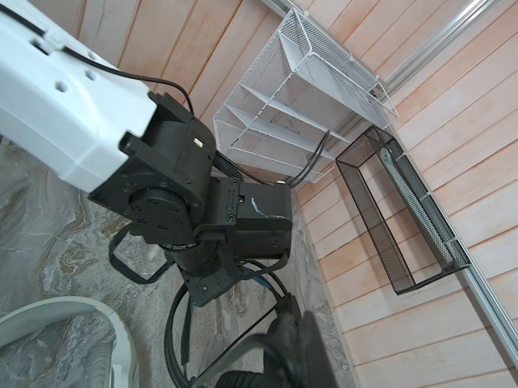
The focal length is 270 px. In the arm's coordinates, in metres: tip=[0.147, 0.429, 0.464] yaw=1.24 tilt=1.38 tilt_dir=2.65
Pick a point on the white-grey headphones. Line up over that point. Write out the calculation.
White-grey headphones: pixel (37, 312)
Spot straight below the gripper: below the picture
Error right in the picture: about -0.097 m
Error up in the picture: about 0.112 m
Picture right, in the arm's axes = (cos(yaw), sin(yaw)) = (cos(1.24), sin(1.24)) = (0.325, 0.946)
Picture up, in the arm's axes = (-sin(yaw), cos(yaw)) = (-0.946, 0.325)
Move = error right * picture right + error up * picture up = -0.097 * (0.325, 0.946) + 0.112 * (-0.946, 0.325) = (-0.137, -0.055) m
Goal = tip + move = (0.147, 0.429) + (-0.137, -0.055) = (0.010, 0.374) m
Distance to move = sqrt((-0.137)^2 + (-0.055)^2) = 0.148 m
Already lined up (within 0.02 m)? 0.148 >= 0.02, so no
